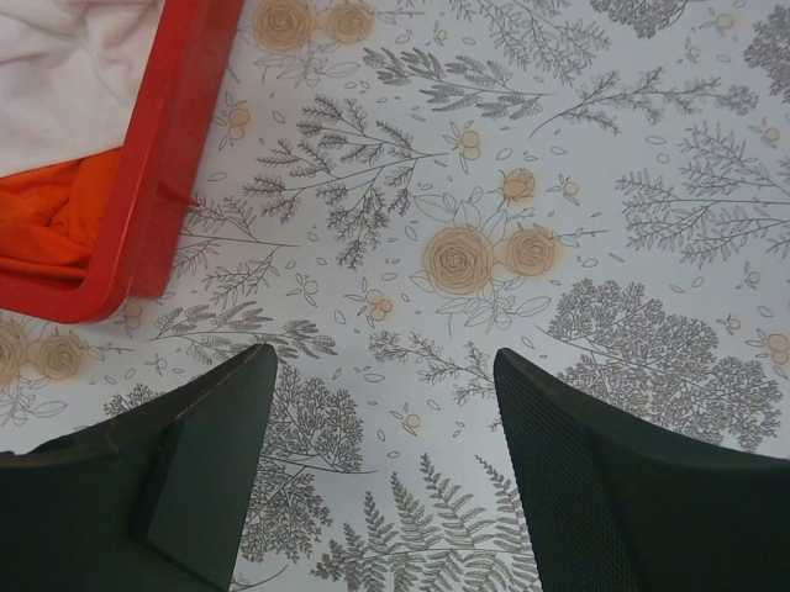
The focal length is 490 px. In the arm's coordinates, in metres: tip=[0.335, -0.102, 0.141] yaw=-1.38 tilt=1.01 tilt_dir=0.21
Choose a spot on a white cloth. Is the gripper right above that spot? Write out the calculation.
White cloth: pixel (72, 54)
Spot straight below the gripper: (387, 362)
Gap right in the image ≈ -0.165 m
Gap up in the image ≈ 0.157 m
Image right, in the arm's axes = (cos(yaw), sin(yaw)) = (cos(-1.38), sin(-1.38)) = (0.190, -0.982)
Image up, in the arm's axes = (-sin(yaw), cos(yaw)) = (0.982, 0.190)
Move = gap right × image right + gap up × image up = -0.165 × (0.190, -0.982) + 0.157 × (0.982, 0.190) = (0.123, 0.192) m
Target = tip + move = (0.335, -0.102) + (0.123, 0.192) = (0.458, 0.090) m
Distance to move = √(0.123² + 0.192²) = 0.228 m
Lined up (within 0.02 m)? 0.228 ≥ 0.02, so no
